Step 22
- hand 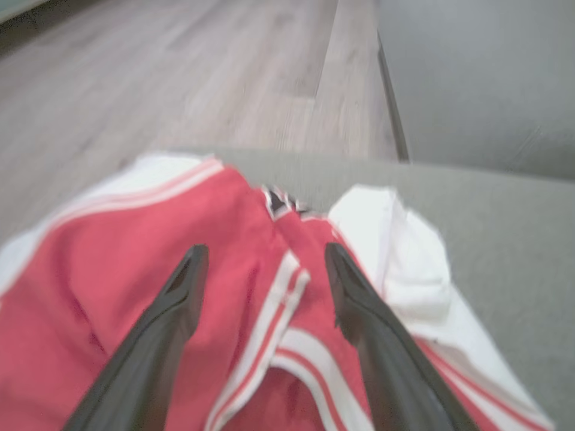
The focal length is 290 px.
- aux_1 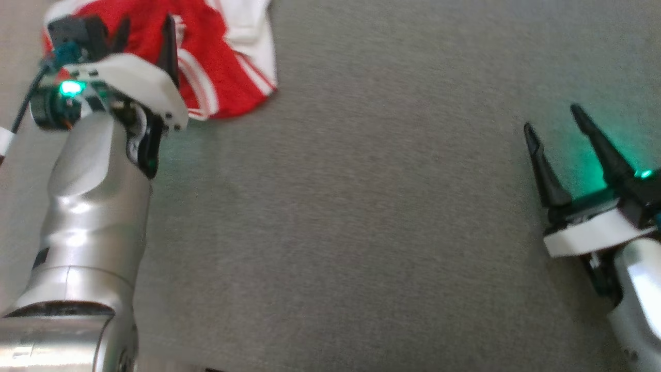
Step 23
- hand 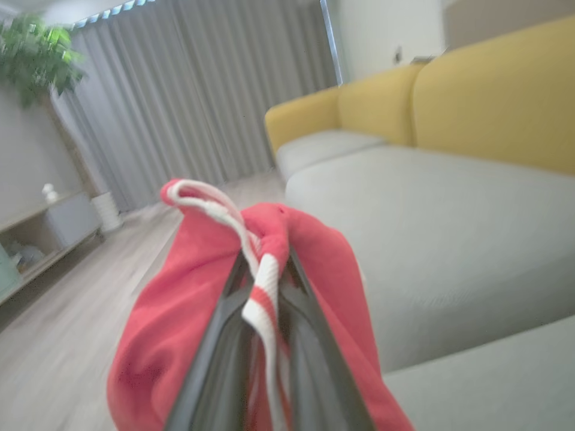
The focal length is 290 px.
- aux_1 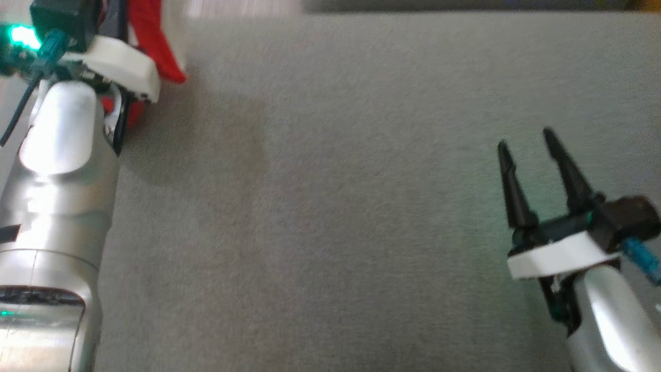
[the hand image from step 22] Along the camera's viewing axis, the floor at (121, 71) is 136 centimeters out.
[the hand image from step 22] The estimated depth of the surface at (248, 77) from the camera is 130 centimeters.
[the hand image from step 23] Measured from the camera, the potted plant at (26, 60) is 221 centimeters away.
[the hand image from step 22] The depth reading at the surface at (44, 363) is 10 centimeters.
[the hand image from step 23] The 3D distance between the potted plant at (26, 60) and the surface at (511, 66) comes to 320 centimeters.
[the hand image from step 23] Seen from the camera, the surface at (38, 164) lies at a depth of 243 centimeters.
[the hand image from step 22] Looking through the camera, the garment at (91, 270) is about 11 centimeters away.
